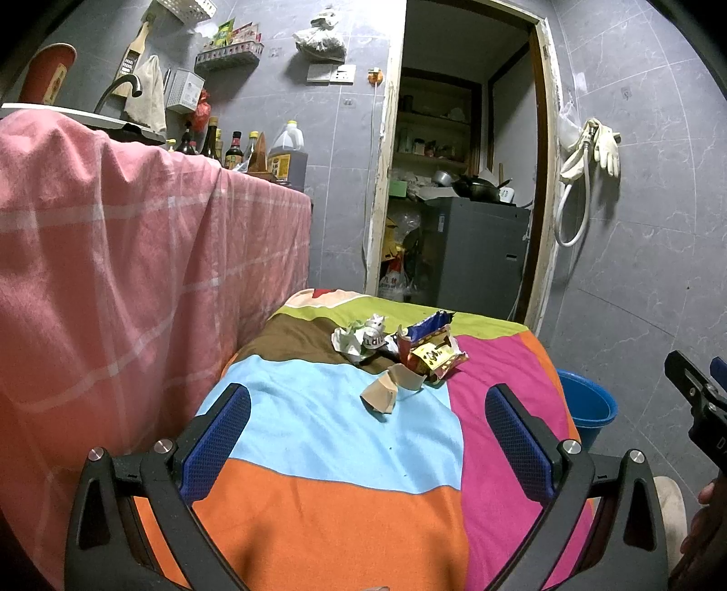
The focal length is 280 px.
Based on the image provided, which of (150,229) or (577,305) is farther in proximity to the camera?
(577,305)

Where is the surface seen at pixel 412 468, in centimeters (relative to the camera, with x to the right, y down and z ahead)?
(3.8, 12.8, 19.2)

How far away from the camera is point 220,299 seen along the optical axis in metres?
0.317

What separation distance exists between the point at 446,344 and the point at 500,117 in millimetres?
2085

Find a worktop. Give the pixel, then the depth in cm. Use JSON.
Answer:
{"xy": [327, 500], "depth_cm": 15.9}

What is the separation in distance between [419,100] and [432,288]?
165.1 centimetres

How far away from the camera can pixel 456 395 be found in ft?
0.939

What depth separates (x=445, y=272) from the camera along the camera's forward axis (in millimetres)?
1328

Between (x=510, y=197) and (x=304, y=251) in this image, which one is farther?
(x=510, y=197)

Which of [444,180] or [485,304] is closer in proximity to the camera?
[485,304]

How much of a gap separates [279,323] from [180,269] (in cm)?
20.3

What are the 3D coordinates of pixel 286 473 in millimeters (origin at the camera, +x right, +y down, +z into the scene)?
(-59, 126, 177)

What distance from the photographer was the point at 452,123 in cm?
186.3

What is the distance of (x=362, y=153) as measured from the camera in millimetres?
843

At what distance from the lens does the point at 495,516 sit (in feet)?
0.472

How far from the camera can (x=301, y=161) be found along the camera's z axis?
73.1 centimetres

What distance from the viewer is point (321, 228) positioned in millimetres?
917

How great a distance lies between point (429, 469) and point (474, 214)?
4.264ft
